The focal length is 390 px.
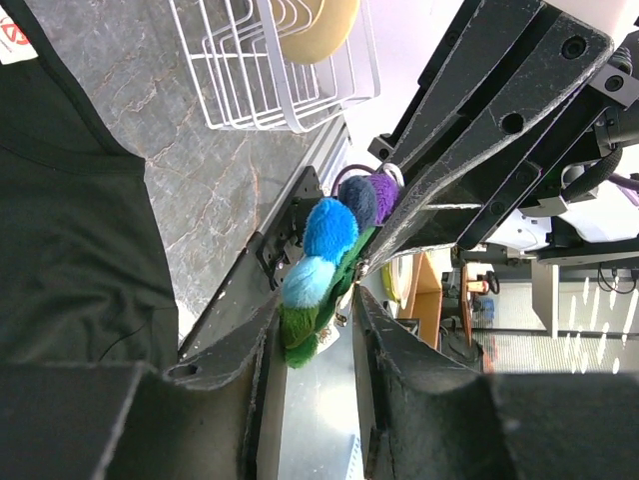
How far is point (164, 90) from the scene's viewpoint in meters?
0.335

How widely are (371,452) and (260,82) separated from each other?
0.441 m

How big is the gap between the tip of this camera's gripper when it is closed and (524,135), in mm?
107

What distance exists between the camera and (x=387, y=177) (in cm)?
13.6

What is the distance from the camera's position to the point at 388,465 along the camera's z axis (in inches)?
2.82

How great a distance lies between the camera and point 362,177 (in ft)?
0.415

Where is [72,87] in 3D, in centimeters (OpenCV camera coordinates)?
(-16.7, -10.1, 25.5)

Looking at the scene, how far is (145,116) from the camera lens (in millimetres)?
316

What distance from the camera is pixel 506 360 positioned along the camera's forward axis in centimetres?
379.7

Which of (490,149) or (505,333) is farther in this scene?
(505,333)

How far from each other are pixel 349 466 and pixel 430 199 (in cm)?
66.9

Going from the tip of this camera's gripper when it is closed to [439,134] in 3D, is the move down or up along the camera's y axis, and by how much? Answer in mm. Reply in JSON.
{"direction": "up", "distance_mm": 60}

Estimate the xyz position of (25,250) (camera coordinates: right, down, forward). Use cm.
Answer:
(-17.6, 0.6, 22.7)

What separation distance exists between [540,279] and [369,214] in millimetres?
1065

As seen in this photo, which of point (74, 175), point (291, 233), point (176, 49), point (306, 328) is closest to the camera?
point (306, 328)

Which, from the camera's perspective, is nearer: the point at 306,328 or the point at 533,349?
the point at 306,328

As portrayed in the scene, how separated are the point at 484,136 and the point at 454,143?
0.011m

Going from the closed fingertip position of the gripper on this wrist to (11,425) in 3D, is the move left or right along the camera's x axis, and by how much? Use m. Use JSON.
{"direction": "left", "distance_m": 0.023}

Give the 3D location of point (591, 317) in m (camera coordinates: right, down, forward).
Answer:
(2.632, 0.754, 3.808)

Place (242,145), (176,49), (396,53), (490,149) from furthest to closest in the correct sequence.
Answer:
(396,53) → (242,145) → (176,49) → (490,149)

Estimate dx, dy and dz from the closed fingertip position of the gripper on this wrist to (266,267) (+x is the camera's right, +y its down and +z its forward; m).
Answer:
(-0.068, 0.013, 0.315)

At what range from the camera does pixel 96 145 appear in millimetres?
272

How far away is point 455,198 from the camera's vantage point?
0.567 feet

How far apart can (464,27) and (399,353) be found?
5.71 inches

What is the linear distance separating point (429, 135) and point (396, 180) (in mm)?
27

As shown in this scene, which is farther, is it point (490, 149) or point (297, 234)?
point (297, 234)

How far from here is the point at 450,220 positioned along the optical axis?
0.618 feet
